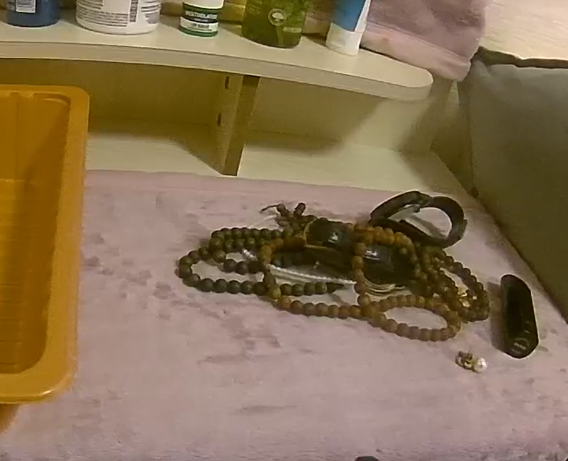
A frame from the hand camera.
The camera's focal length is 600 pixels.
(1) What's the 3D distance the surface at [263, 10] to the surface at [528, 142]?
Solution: Approximately 24.2 cm
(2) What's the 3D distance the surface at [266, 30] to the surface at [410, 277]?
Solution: Approximately 21.4 cm
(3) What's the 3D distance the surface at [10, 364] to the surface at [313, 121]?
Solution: Approximately 38.5 cm
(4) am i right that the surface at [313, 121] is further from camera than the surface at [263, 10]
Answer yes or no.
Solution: Yes
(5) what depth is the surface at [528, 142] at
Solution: Approximately 48.1 cm
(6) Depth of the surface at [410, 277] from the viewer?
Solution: Approximately 39.6 cm
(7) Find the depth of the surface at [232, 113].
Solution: Approximately 46.3 cm
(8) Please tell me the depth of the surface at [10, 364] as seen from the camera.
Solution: Approximately 26.9 cm
